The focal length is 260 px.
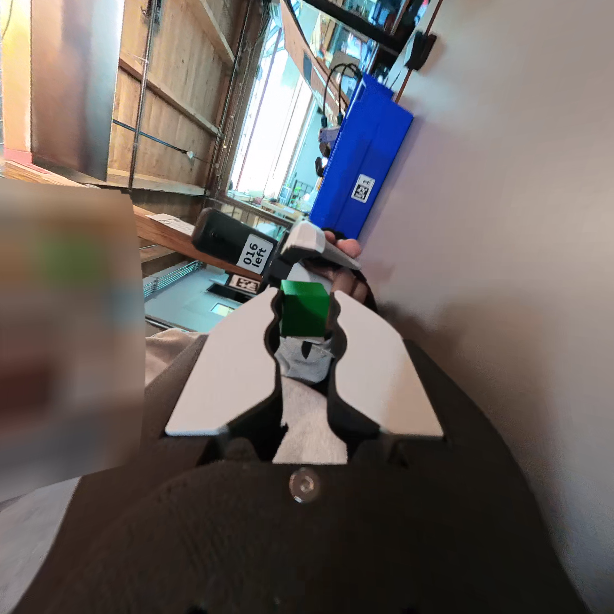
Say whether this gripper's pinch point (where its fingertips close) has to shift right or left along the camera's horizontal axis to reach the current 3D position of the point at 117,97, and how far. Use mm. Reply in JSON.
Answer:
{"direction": "left", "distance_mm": 2247}

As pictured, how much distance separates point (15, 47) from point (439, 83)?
8.832 feet

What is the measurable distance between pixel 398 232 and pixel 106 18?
258.8 centimetres

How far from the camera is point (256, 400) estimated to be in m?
0.071

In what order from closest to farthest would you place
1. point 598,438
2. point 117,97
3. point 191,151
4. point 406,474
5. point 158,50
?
point 406,474 < point 598,438 < point 117,97 < point 158,50 < point 191,151

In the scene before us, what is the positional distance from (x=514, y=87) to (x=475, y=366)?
21.1 cm

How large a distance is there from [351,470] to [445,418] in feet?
0.103

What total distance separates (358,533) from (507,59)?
13.22 inches

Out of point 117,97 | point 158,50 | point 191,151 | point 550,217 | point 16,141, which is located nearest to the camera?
point 550,217

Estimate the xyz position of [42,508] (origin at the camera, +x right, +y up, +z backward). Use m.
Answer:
(-0.242, -0.184, -0.235)

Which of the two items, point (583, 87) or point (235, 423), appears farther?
point (583, 87)

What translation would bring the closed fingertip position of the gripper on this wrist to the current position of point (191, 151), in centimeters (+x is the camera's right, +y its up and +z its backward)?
(-214.0, 286.0, -461.1)

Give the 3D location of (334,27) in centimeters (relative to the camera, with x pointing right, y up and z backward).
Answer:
(53.2, 537.1, -495.3)

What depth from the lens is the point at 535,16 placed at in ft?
0.646

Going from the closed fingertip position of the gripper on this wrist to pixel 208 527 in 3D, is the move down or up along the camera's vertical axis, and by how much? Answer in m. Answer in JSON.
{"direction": "down", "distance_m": 0.045}

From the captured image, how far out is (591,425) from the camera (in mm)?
83

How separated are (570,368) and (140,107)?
4.194 meters

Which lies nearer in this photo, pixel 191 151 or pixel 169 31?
pixel 169 31

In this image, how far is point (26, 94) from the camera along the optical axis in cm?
174.3

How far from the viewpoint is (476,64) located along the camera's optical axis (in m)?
0.270

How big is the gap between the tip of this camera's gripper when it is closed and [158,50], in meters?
5.073

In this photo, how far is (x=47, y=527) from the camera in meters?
0.225

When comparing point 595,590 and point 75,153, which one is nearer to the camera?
point 595,590

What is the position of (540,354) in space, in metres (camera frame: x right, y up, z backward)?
(0.095, -0.020, -0.105)

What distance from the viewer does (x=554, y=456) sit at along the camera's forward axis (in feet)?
0.291

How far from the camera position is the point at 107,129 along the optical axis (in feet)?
6.078

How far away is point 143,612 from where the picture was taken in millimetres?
36
